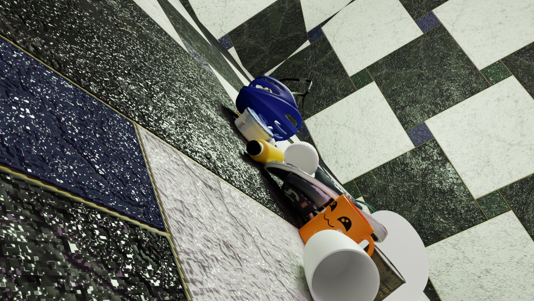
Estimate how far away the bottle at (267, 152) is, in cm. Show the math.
Opposite edges: (246, 145), (283, 160)
Real span ≈ 8.1 cm
Span in pixels = √((283 - 246)² + (160 - 145)²) = 40 px
Focal length ≈ 380 px
Distance = focal length · real span / span in pixels = 380 · 8.1 / 40 = 77.0 cm
